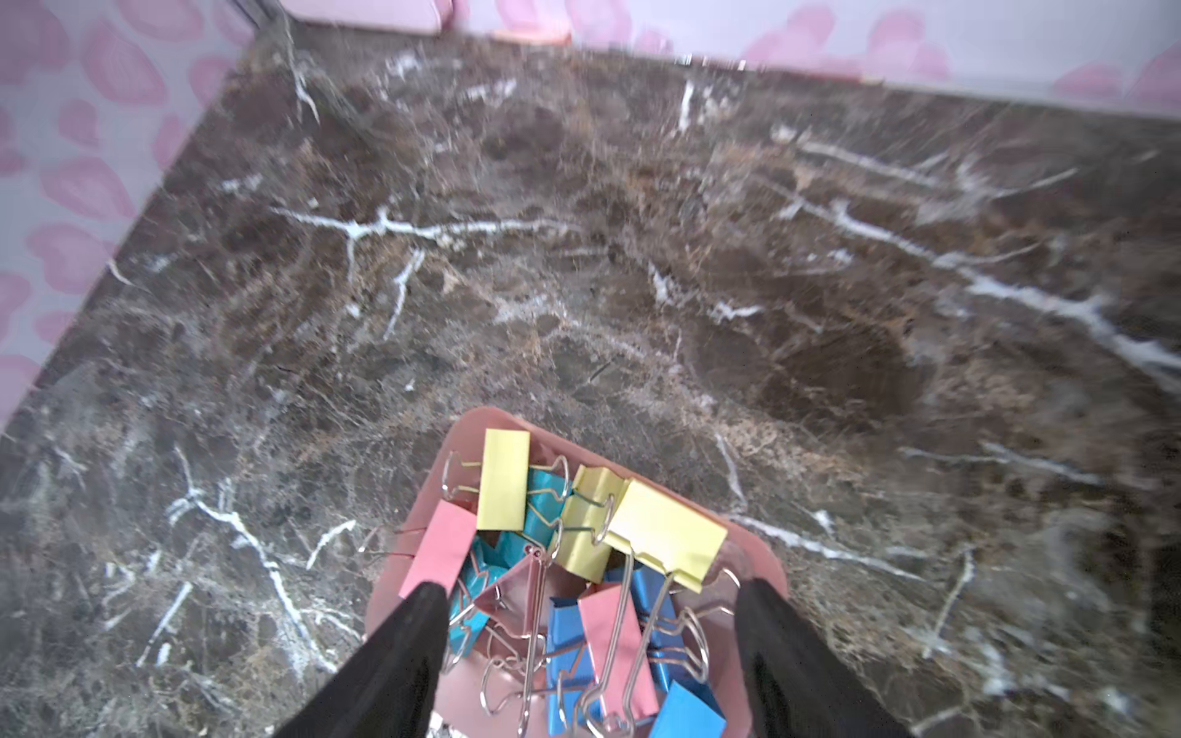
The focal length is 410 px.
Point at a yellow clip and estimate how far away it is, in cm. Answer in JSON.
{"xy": [674, 539], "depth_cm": 19.8}
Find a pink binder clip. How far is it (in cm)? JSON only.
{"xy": [449, 536], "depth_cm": 22.3}
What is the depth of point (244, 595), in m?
0.275
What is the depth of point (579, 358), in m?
0.270
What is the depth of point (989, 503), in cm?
20.4
